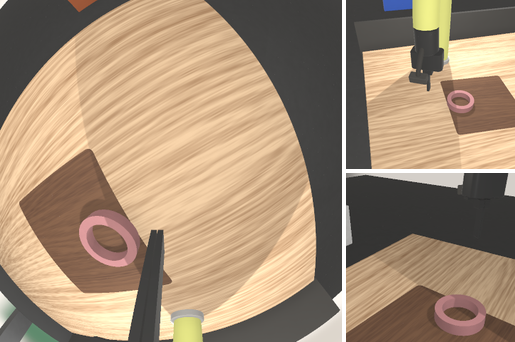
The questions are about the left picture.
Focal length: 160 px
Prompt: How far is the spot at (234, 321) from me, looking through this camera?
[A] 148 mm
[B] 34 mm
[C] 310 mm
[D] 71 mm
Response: [C] 310 mm

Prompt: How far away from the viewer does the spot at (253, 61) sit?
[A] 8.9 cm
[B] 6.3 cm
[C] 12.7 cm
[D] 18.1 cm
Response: [D] 18.1 cm

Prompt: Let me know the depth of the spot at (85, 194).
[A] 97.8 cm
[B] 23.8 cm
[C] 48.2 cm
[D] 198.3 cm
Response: [B] 23.8 cm

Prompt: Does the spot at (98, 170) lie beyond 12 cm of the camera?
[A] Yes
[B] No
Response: [A] Yes

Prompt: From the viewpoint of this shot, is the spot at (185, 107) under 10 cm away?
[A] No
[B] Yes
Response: [A] No

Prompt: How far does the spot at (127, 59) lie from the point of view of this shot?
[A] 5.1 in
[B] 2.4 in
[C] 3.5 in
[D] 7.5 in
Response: [D] 7.5 in

